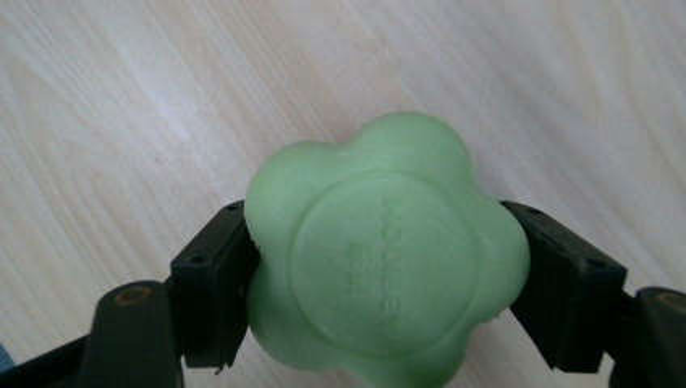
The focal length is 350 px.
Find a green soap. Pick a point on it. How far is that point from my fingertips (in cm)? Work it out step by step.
Where the fingertips would meet: pixel (370, 214), depth: about 11.2 cm
Green soap: pixel (393, 265), depth: about 6.8 cm
Ahead = object depth - fingertip depth = 6.8 - 11.2 = -4.4 cm
Right of the fingertips: about 0.1 cm
Down from the fingertips: about 0.8 cm
Straight-line distance = sqrt(ahead^2 + right^2 + down^2) = sqrt((-4.4)^2 + 0.1^2 + 0.8^2) = 4.5 cm
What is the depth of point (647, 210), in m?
0.131
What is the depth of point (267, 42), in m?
0.133
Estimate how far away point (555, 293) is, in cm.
7.2
